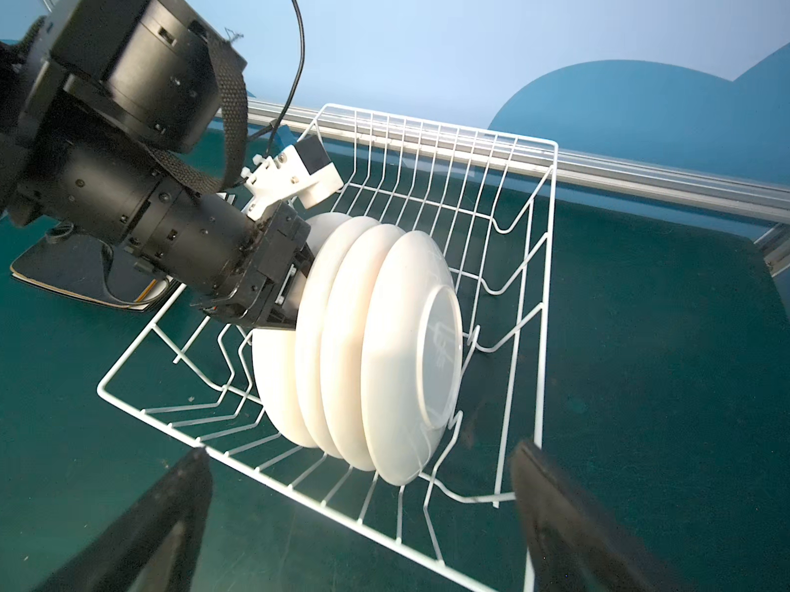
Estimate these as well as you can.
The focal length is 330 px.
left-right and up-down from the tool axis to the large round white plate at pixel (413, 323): right: 4.4 centimetres, down: 5.0 centimetres
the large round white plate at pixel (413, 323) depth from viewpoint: 23.7 centimetres
